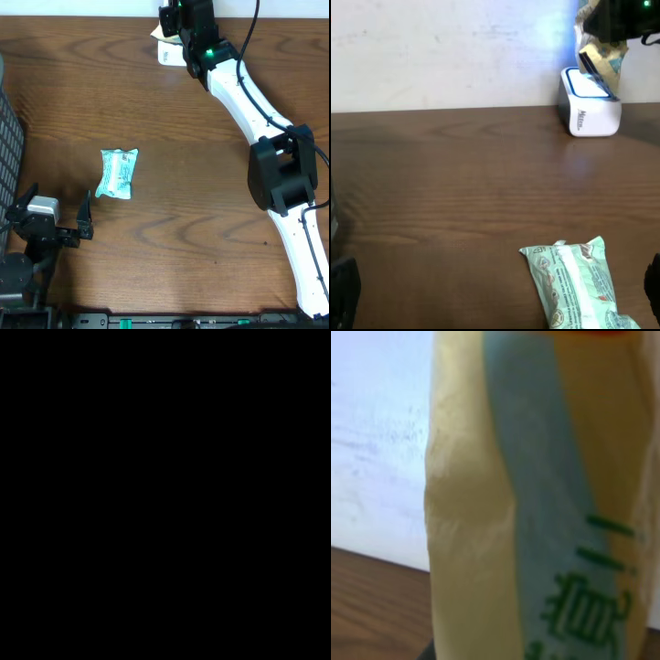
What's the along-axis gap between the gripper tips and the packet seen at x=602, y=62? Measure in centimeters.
36.1
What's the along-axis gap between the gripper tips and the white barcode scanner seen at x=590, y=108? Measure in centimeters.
39.9
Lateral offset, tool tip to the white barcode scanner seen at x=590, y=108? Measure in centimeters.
14.1 right
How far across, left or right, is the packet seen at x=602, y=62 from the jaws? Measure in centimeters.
14.0 right
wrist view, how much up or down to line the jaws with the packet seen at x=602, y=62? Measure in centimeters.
1.9 up
